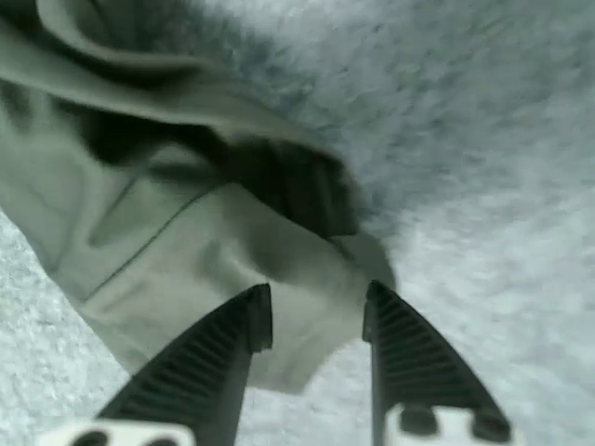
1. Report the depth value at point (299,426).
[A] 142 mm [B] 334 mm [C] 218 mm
[C]
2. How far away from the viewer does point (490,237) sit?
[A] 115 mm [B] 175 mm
[B]
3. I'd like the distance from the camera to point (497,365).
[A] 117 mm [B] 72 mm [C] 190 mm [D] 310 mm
[C]
